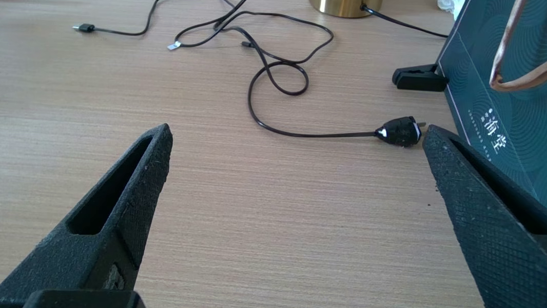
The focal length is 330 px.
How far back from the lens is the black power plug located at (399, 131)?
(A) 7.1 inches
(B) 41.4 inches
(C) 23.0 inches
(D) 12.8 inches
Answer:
(D) 12.8 inches
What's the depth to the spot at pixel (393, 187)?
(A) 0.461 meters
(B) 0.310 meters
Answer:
(B) 0.310 meters
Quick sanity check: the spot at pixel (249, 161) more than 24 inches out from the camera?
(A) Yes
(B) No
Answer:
(B) No
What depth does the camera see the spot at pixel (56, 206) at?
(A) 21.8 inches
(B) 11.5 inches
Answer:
(B) 11.5 inches
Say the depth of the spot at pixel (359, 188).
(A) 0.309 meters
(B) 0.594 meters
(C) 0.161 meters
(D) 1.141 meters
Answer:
(A) 0.309 meters
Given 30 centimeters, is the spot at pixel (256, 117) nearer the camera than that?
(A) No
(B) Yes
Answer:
(A) No
